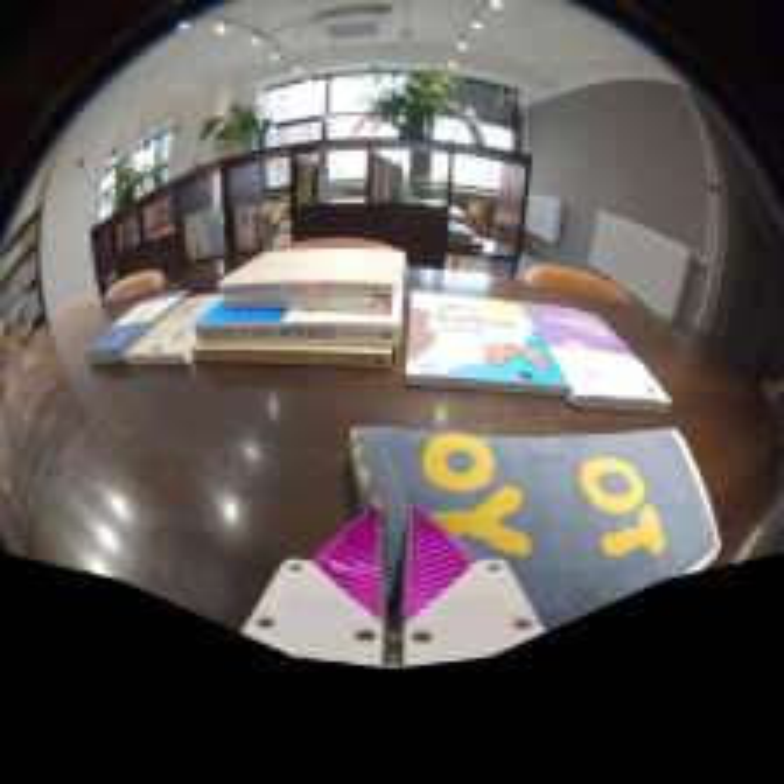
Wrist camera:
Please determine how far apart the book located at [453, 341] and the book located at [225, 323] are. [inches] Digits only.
10.9
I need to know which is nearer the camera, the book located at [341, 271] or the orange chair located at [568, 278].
book
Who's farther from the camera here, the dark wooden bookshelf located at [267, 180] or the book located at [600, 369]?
dark wooden bookshelf
